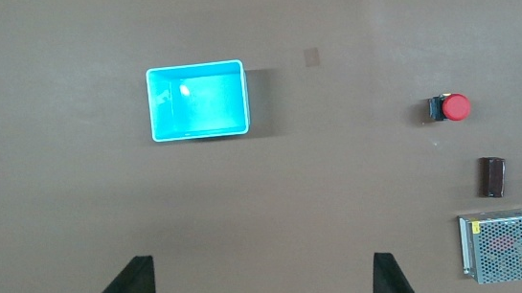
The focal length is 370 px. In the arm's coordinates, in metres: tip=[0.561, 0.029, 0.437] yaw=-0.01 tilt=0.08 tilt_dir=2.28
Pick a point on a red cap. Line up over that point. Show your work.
Red cap: at (455, 106)
Spot straight below the gripper: (297, 152)
Error right in the image ≈ 0.228 m
Error up in the image ≈ 0.070 m
Image right, in the arm's axes = (cos(yaw), sin(yaw)) = (cos(-0.01), sin(-0.01)) = (1.000, -0.010)
Image up, in the arm's axes = (-sin(yaw), cos(yaw)) = (0.010, 1.000)
Move = error right × image right + error up × image up = 0.228 × (1.000, -0.010) + 0.070 × (0.010, 1.000) = (0.229, 0.068) m
Target = tip + move = (0.561, 0.029) + (0.229, 0.068) = (0.790, 0.097) m
Distance to move = √(0.229² + 0.068²) = 0.239 m
Lined up before the move (within 0.02 m)? 0.239 ≥ 0.02, so no
